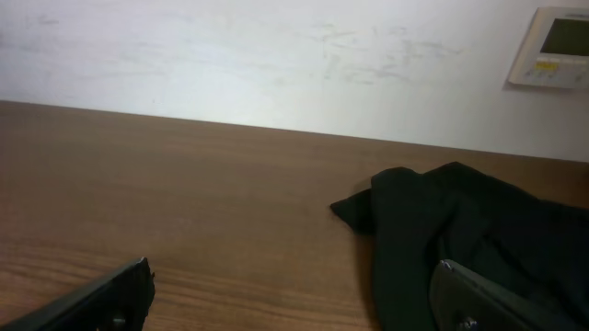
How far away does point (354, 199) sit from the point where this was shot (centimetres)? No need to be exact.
41 cm
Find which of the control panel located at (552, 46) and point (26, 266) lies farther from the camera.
The control panel located at (552, 46)
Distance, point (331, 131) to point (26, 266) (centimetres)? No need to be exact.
51 cm
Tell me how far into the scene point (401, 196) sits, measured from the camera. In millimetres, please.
378 mm
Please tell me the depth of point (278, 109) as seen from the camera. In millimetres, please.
617 mm
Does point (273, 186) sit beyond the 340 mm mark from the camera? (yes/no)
Yes
